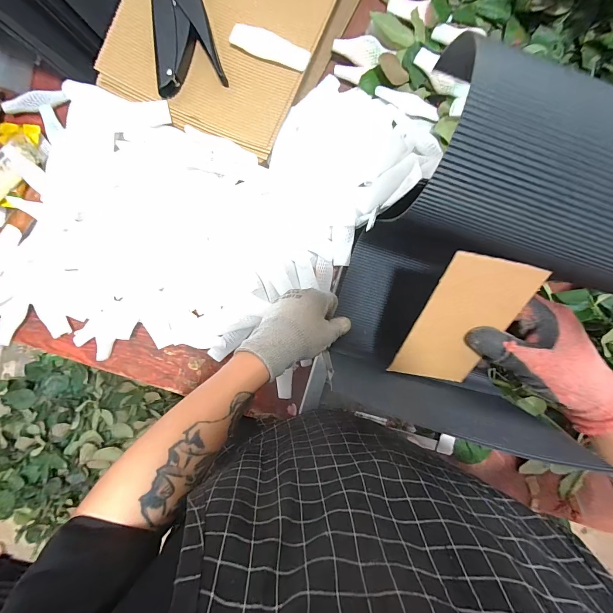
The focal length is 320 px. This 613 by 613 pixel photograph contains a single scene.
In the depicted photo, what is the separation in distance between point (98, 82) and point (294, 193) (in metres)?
0.252

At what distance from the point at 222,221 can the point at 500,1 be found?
46.8 cm

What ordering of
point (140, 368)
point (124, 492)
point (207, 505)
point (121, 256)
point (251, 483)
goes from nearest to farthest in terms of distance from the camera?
point (207, 505)
point (251, 483)
point (124, 492)
point (121, 256)
point (140, 368)

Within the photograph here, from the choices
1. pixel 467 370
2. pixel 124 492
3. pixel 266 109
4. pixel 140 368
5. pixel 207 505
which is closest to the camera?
pixel 207 505

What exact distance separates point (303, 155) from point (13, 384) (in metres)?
0.958

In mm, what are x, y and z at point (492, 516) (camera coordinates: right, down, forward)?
(124, 140, 212)

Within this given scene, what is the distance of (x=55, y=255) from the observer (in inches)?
15.62

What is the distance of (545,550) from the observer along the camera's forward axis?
0.199 metres

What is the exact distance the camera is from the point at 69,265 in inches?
15.77

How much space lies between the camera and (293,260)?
410 millimetres

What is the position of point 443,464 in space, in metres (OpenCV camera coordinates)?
(0.115, 0.133, 0.267)

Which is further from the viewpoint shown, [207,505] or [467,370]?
[467,370]

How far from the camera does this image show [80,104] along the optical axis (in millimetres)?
364

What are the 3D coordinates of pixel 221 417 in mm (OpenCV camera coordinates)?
(-76, 100, 285)

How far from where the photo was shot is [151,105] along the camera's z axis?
0.364 meters

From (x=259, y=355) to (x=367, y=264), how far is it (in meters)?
0.172

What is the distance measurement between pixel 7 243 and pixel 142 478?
357 millimetres

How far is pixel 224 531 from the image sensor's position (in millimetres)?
171

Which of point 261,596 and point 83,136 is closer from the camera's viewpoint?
point 261,596

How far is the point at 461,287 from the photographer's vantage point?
0.825 ft

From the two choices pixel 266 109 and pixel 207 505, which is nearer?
pixel 207 505

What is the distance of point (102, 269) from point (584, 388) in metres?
0.515

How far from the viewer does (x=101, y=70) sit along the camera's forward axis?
354 mm
